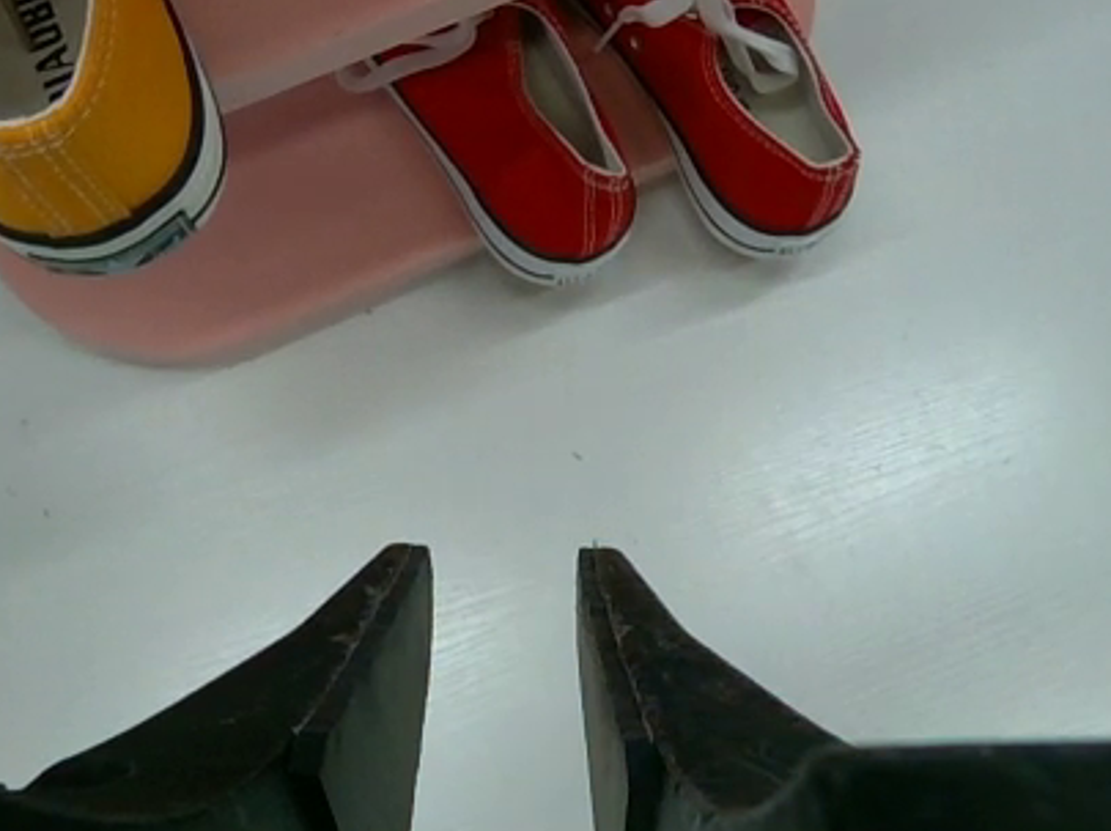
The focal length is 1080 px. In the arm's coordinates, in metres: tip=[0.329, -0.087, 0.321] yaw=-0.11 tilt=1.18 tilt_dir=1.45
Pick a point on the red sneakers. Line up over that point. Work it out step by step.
Red sneakers: at (742, 72)
Spot straight below the gripper: (527, 694)
Error right in the image ≈ 0.087 m
Error up in the image ≈ 0.232 m
Image right, in the arm's axes = (cos(yaw), sin(yaw)) = (cos(-0.11), sin(-0.11)) = (0.994, -0.110)
Image up, in the arm's axes = (-sin(yaw), cos(yaw)) = (0.110, 0.994)
Move = error right × image right + error up × image up = 0.087 × (0.994, -0.110) + 0.232 × (0.110, 0.994) = (0.112, 0.221) m
Target = tip + move = (0.329, -0.087) + (0.112, 0.221) = (0.441, 0.134) m
Length of the move = √(0.112² + 0.221²) = 0.248 m
Lined up before moving (within 0.02 m)? 0.248 ≥ 0.02, so no
